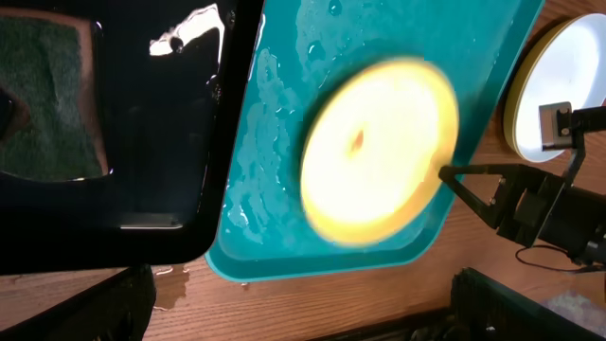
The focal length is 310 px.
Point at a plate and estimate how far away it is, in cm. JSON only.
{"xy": [379, 151], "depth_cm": 30.9}
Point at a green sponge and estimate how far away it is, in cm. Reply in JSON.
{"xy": [47, 104], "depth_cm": 16.7}
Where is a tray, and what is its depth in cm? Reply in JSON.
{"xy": [276, 142], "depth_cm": 26.0}
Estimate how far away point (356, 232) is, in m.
0.336
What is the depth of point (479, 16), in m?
0.302
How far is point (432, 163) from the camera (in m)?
0.342
